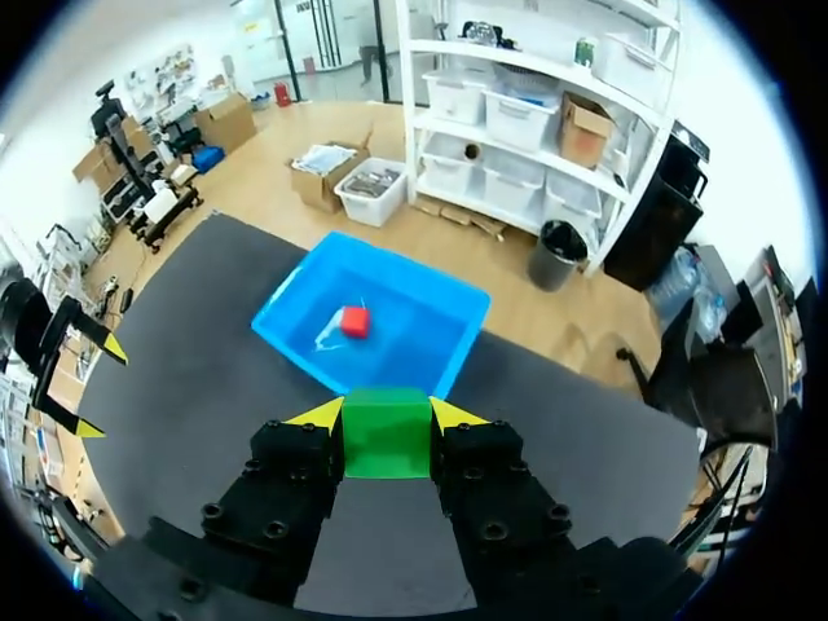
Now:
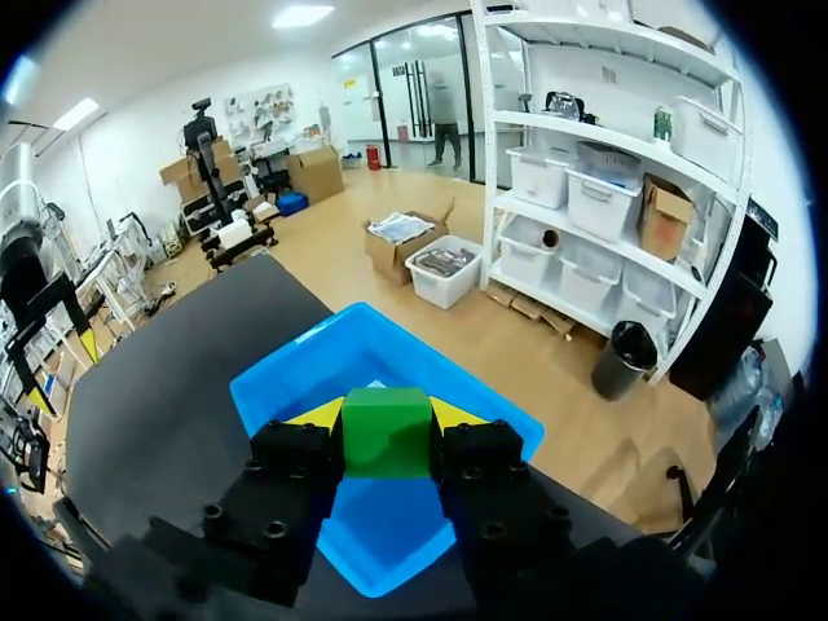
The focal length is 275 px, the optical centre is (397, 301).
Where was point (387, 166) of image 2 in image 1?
[297, 100]
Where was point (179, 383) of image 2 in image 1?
[183, 355]
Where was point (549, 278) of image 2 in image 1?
[474, 186]
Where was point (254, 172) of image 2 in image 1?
[165, 139]
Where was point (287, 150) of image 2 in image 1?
[195, 107]
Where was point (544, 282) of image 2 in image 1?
[469, 190]
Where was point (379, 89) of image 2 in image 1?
[283, 28]
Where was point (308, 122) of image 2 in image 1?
[211, 74]
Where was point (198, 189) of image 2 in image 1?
[115, 173]
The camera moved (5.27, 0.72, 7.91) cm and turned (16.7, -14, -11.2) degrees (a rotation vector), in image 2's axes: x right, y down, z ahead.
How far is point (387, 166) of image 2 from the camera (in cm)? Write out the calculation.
Match in image 1: (297, 100)
Lens distortion: too large to triangulate
Depth by eye: about 365.9 cm
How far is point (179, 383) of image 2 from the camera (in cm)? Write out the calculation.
Match in image 1: (183, 355)
Lens distortion: too large to triangulate
Depth by eye: about 30.2 cm
